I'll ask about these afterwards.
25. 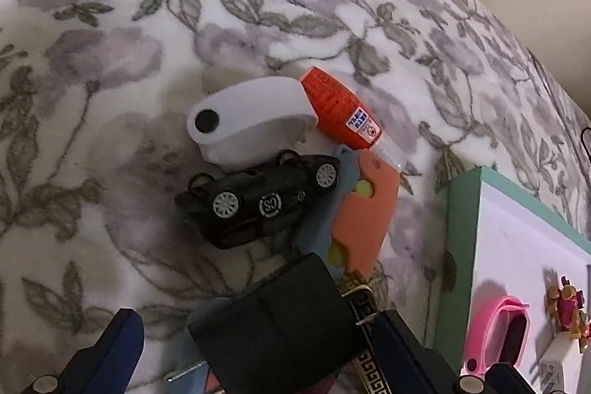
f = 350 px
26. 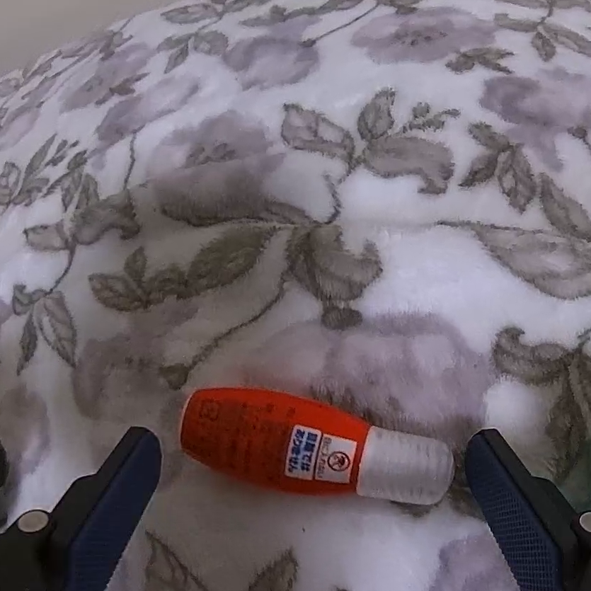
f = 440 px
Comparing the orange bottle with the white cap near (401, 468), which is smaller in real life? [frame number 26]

The white cap

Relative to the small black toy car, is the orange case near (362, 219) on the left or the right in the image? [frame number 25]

Right

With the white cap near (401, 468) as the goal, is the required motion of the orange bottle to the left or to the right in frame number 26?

Right

